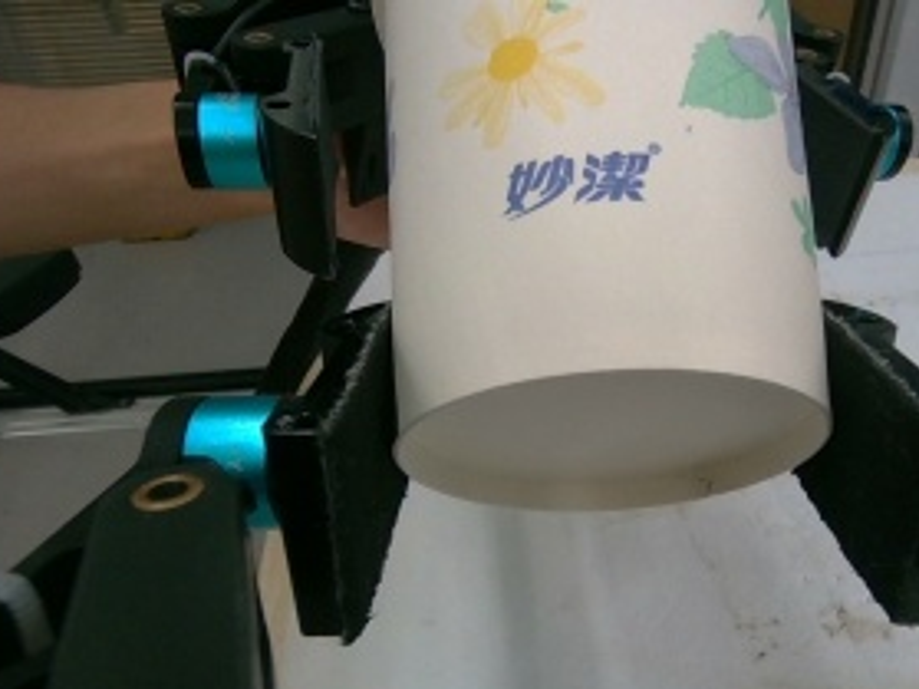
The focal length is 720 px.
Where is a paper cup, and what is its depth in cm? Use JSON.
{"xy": [607, 344], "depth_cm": 6.8}
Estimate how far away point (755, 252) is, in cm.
7.4
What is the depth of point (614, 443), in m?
0.088
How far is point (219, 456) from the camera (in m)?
0.076
